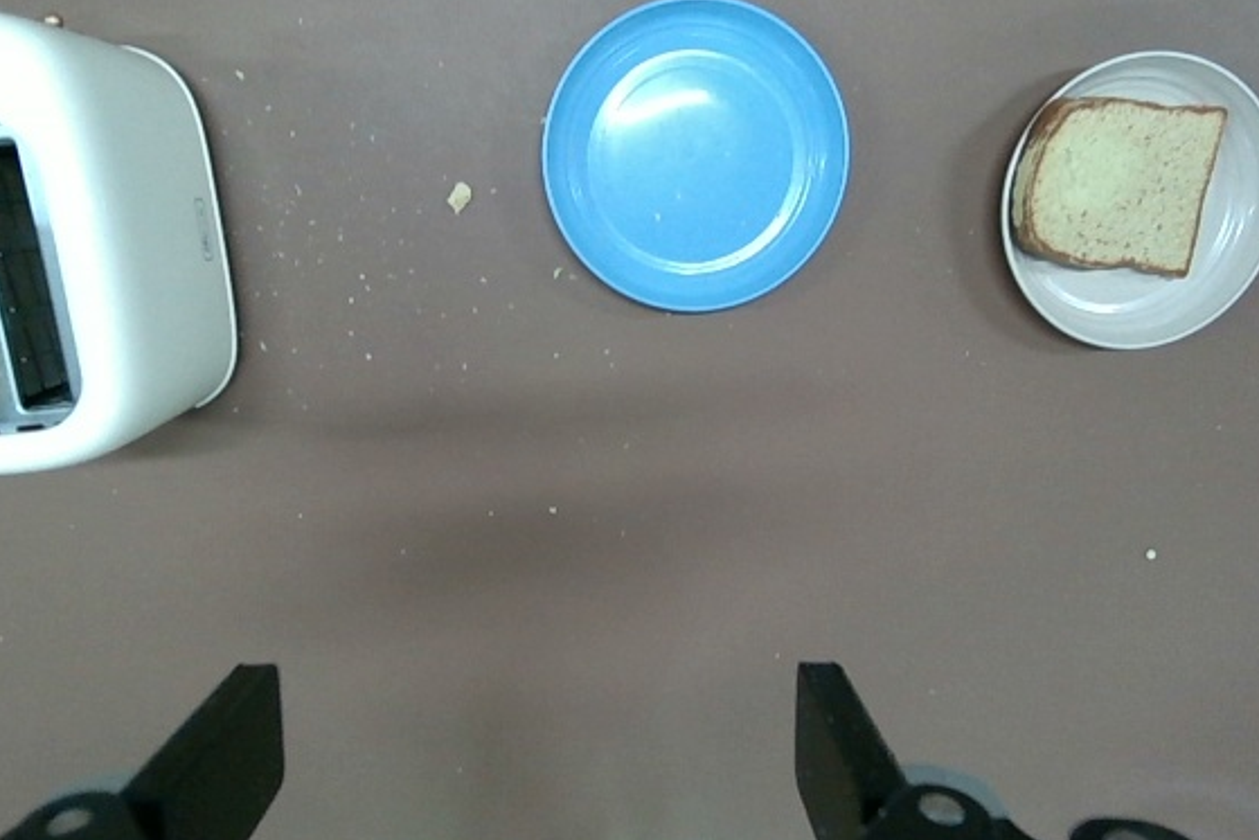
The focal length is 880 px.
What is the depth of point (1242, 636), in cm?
67.4
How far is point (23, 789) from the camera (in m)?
0.64
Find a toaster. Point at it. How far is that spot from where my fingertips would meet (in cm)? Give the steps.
Where the fingertips would meet: pixel (542, 682), depth ≈ 16.4 cm
Toaster: pixel (57, 140), depth ≈ 40.4 cm
Ahead = object depth − fingertip depth = 40.4 − 16.4 = 24.0 cm
Right of the fingertips ≈ -24.2 cm
Down from the fingertips ≈ -16.1 cm
Straight-line distance = √(ahead² + right² + down²) = √(24.0² + (-24.2)² + (-16.1)²) = 37.7 cm
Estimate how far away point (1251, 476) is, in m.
0.65
